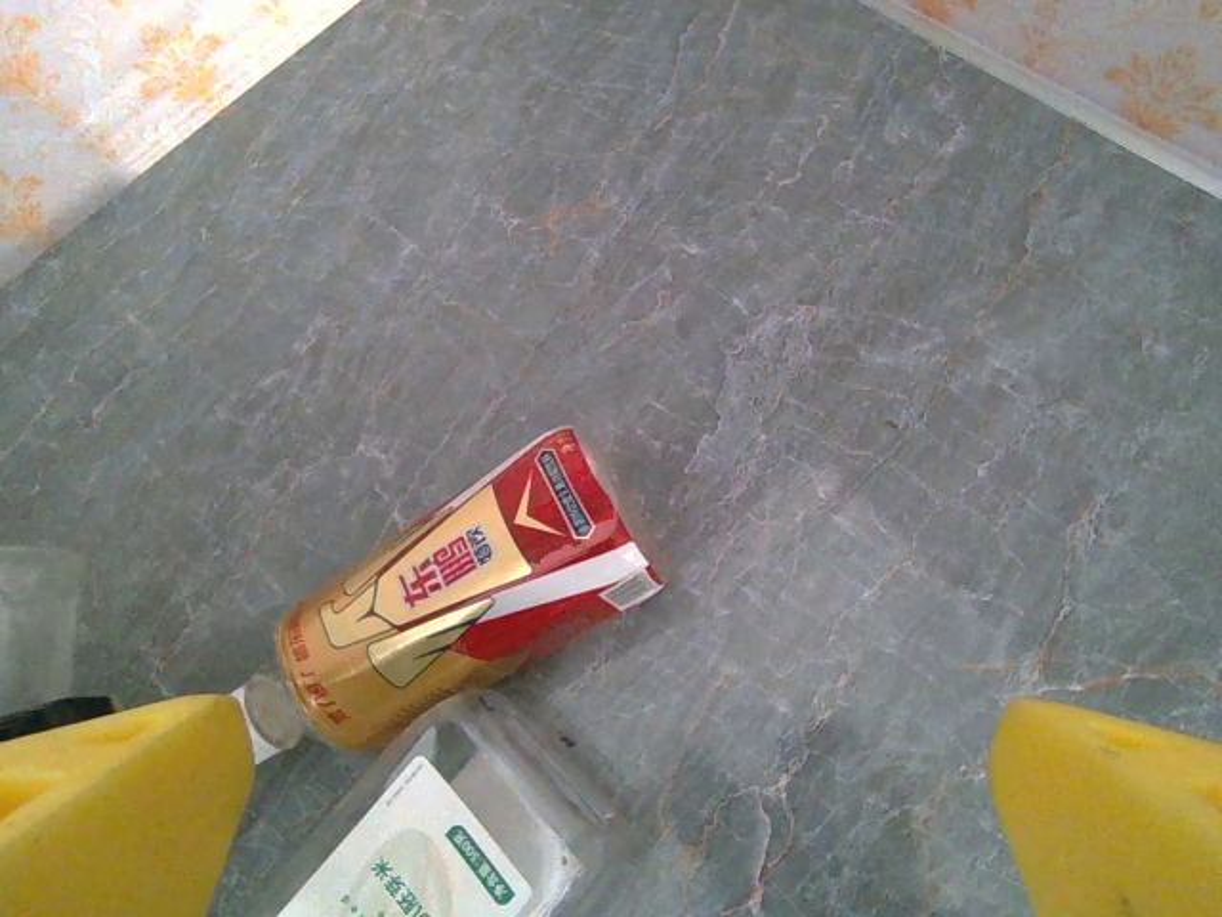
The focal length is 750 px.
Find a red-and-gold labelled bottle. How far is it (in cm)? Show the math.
Pixel: (461, 593)
Edges: (290, 695), (617, 505)
Size in the image = sqrt((617 - 290)**2 + (695 - 505)**2) = 378 px
True size ~ 13.5 cm
Distance from the camera = focal length * true size / size in the image = 750 * 13.5 / 378 = 26.8 cm
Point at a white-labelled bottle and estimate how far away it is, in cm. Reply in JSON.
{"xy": [428, 851], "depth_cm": 24.5}
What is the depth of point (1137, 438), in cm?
28.8
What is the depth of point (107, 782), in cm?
6.9
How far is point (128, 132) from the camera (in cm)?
48.0
